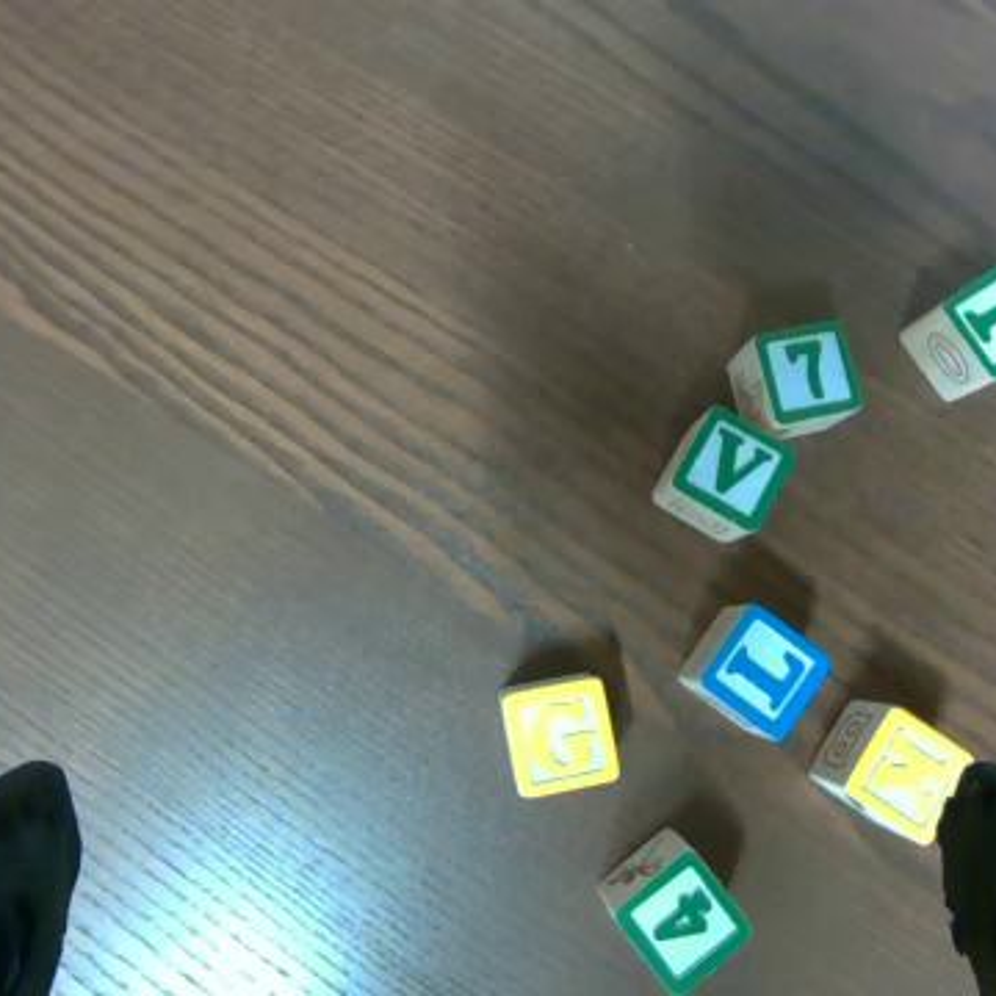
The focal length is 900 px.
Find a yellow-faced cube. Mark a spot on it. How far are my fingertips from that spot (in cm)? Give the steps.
Where the fingertips would meet: pixel (493, 817), depth: about 9.5 cm
Yellow-faced cube: pixel (554, 709), depth: about 26.3 cm
Forward = object depth - fingertip depth = 26.3 - 9.5 = 16.8 cm
Right of the fingertips: about 1.6 cm
Down from the fingertips: about 2.8 cm
Distance = sqrt(forward^2 + right^2 + down^2) = sqrt(16.8^2 + 1.6^2 + 2.8^2) = 17.1 cm
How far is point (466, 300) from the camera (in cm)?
31.2
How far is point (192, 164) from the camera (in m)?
0.316
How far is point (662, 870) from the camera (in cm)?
25.9
